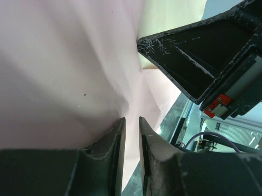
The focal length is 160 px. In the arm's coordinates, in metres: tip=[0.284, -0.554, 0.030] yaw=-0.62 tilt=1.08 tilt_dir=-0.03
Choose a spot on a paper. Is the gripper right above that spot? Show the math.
Paper: at (61, 73)
Where the gripper would land: (122, 115)
Offset right in the picture ≈ -0.057 m
Offset up in the picture ≈ 0.052 m
Picture right, in the arm's axes = (cos(yaw), sin(yaw)) = (cos(-0.62), sin(-0.62)) = (0.814, -0.581)
Picture up, in the arm's axes = (-sin(yaw), cos(yaw)) = (0.581, 0.814)
Move = offset right · picture right + offset up · picture up = -0.057 · (0.814, -0.581) + 0.052 · (0.581, 0.814) = (-0.016, 0.075) m
Goal = tip + move = (0.284, -0.554) + (-0.016, 0.075) = (0.268, -0.479) m
Distance to move = √((-0.016)² + 0.075²) = 0.077 m
Lined up (within 0.02 m)? 0.077 ≥ 0.02, so no
